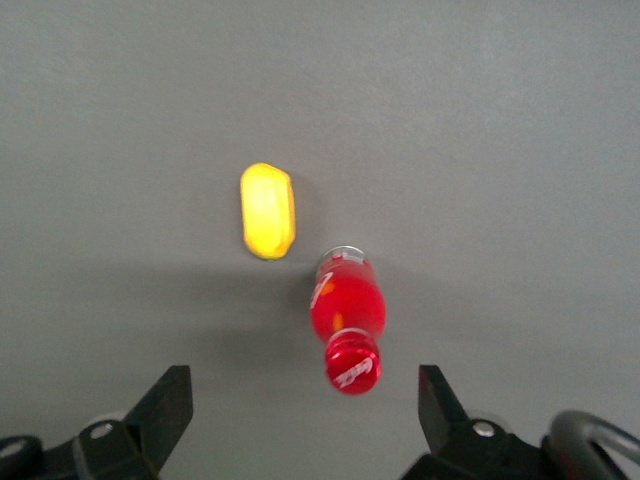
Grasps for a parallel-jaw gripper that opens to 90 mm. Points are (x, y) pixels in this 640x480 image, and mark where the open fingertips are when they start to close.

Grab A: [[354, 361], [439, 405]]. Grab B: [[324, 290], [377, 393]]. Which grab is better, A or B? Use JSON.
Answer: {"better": "B", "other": "finger_hits_object"}

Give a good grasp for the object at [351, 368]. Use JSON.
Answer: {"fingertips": [[293, 334], [377, 386]]}

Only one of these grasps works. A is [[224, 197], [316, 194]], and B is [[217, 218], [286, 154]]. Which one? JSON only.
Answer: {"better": "A", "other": "slips"}

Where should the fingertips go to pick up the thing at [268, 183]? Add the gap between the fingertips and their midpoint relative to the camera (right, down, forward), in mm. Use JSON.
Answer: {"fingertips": [[237, 213], [306, 208]], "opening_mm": 61, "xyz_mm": [-46, -26, 339]}

